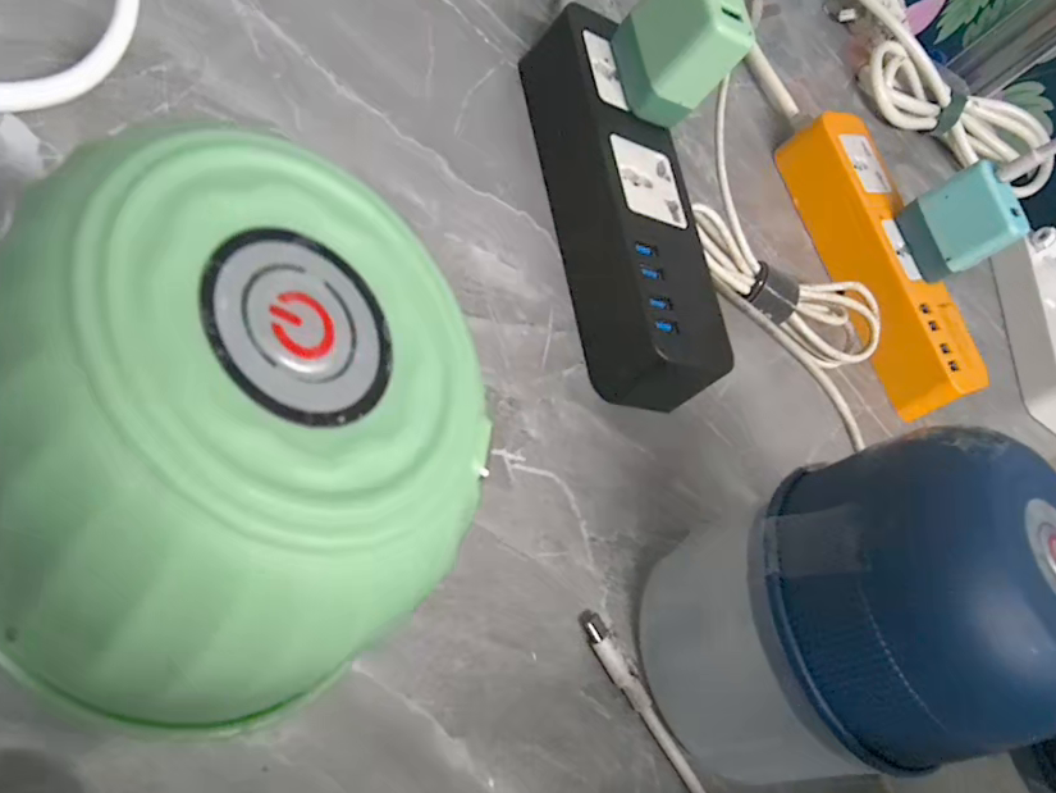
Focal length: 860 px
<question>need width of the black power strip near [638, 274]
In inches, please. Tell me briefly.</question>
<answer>About 2.1 inches.</answer>
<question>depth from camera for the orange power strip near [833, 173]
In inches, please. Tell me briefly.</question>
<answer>About 18.0 inches.</answer>
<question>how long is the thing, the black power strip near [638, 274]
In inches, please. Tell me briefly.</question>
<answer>Maybe 6.4 inches.</answer>
